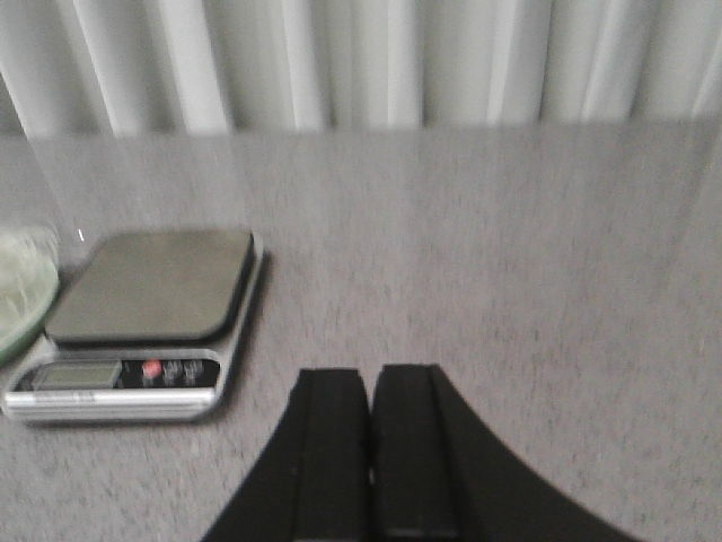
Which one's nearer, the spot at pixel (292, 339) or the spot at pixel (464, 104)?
The spot at pixel (292, 339)
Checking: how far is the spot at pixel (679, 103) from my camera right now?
74.3 cm
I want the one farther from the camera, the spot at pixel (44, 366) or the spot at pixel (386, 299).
The spot at pixel (386, 299)
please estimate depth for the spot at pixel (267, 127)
80.3 cm
